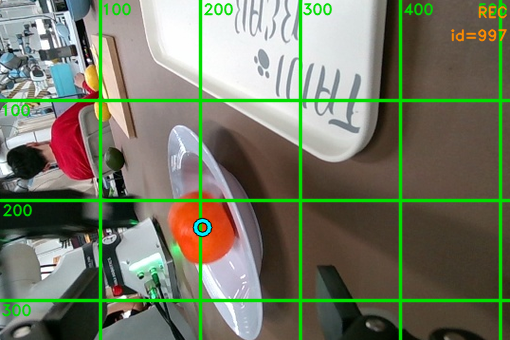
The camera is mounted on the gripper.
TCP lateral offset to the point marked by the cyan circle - 1.9 centimetres to the left.
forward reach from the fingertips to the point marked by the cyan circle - 18.1 centimetres.
